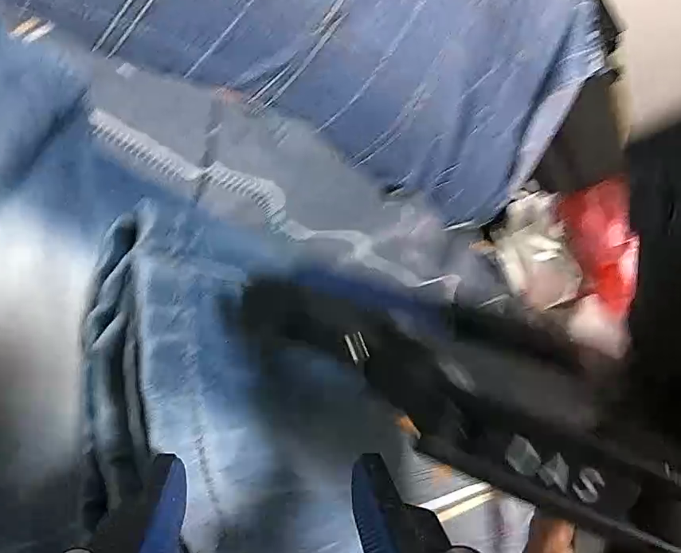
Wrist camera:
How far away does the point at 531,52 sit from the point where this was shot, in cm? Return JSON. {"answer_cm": 60.9}
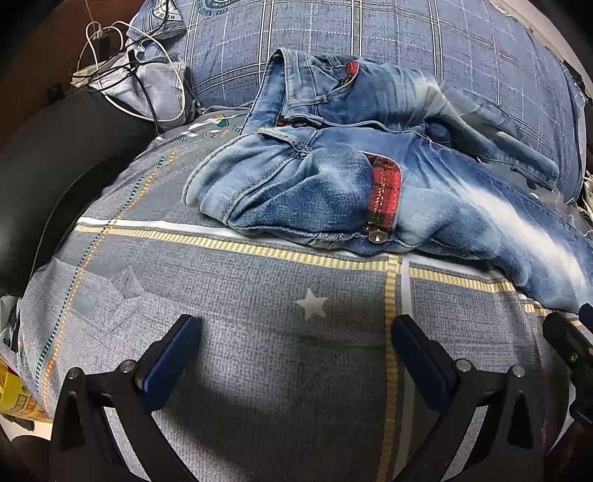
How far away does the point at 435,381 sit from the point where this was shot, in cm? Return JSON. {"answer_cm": 6.1}
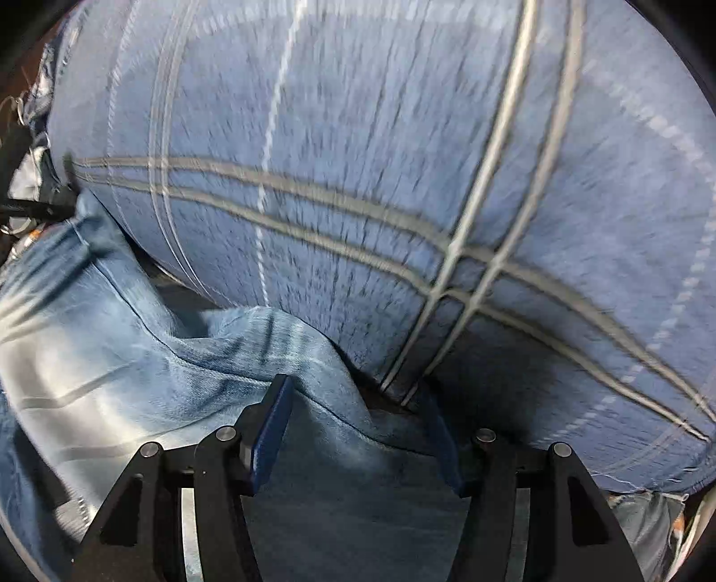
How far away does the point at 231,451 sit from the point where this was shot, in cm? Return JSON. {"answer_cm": 7.0}
